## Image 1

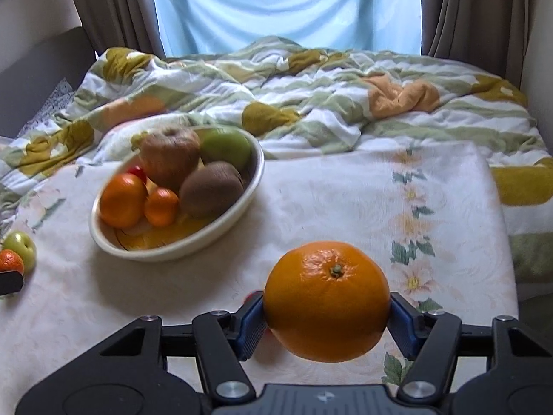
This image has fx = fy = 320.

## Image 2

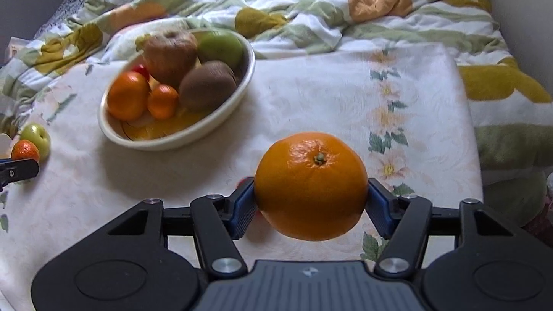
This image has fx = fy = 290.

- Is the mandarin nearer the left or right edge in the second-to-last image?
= left
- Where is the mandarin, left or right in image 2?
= left
